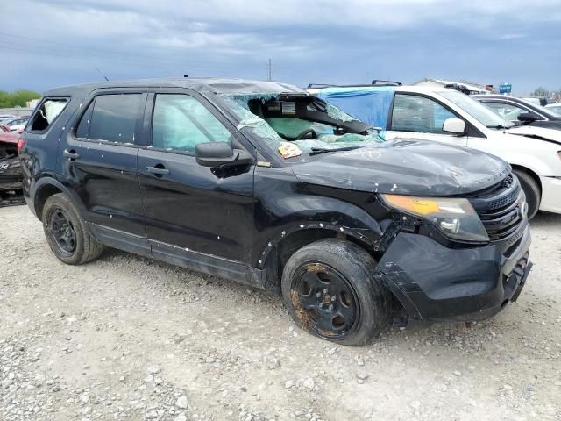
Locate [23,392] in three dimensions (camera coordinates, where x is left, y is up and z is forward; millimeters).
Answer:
(1493, -1055, 2764)

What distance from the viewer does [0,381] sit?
2.87 m

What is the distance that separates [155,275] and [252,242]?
155cm

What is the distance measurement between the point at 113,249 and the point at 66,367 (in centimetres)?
216

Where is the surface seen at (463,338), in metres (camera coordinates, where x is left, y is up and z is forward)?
(-1.21, -0.85, 3.16)

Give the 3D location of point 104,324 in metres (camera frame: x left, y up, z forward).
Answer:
(1.32, -0.85, 3.56)

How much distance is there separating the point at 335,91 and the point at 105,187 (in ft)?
13.0

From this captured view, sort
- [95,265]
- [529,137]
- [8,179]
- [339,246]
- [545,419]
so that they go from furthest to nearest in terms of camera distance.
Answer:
[8,179], [529,137], [95,265], [339,246], [545,419]

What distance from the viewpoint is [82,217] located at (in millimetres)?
4414

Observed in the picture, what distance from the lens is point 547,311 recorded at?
11.5ft

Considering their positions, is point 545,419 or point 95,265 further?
point 95,265

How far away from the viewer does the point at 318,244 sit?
119 inches

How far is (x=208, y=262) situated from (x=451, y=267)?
1764 mm

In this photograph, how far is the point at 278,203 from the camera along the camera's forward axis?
308 cm

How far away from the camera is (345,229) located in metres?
2.86

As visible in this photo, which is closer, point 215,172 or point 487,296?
point 487,296

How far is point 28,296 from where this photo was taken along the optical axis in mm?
4074

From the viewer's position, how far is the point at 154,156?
12.1 feet

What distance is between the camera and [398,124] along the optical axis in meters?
6.24

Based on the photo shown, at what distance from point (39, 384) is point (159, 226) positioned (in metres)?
1.39

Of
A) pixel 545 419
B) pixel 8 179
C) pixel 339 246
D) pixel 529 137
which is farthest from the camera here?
pixel 8 179

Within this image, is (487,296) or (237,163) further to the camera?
(237,163)

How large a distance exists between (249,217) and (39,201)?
2.77 meters
